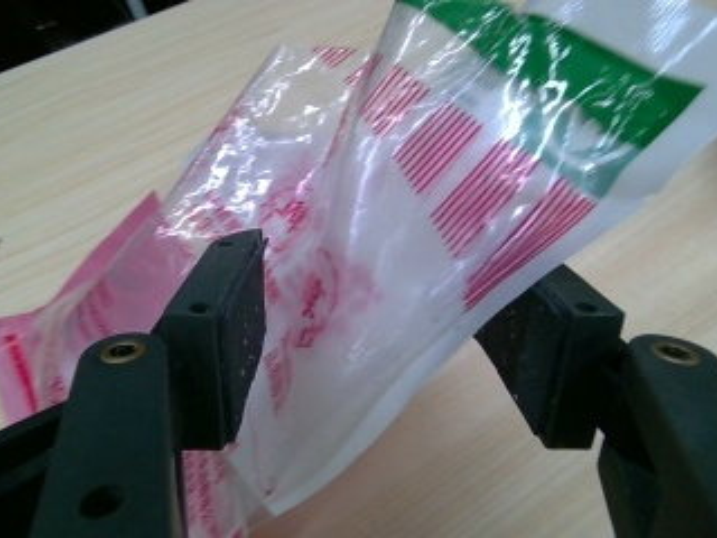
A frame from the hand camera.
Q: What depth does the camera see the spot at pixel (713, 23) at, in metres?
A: 0.074 metres
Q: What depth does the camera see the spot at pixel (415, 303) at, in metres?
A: 0.083 metres
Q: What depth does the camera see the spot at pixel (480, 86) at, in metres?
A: 0.085 metres
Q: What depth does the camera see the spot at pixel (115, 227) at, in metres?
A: 0.250 metres
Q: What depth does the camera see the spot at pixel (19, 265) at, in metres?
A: 0.245 metres
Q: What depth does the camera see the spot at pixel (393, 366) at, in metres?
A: 0.086 metres
